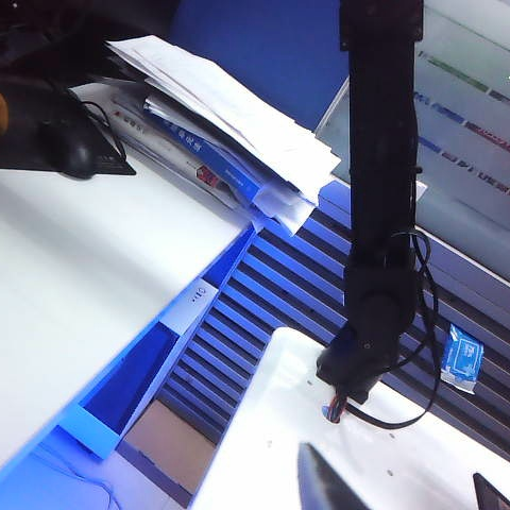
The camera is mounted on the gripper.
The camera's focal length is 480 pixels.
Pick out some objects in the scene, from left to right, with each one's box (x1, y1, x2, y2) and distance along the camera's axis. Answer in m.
1. black computer mouse: [37, 120, 96, 178]; 0.637 m
2. white paper stack: [108, 36, 340, 203]; 0.737 m
3. blue book: [144, 108, 264, 205]; 0.724 m
4. blue snack packet: [441, 324, 483, 393]; 0.964 m

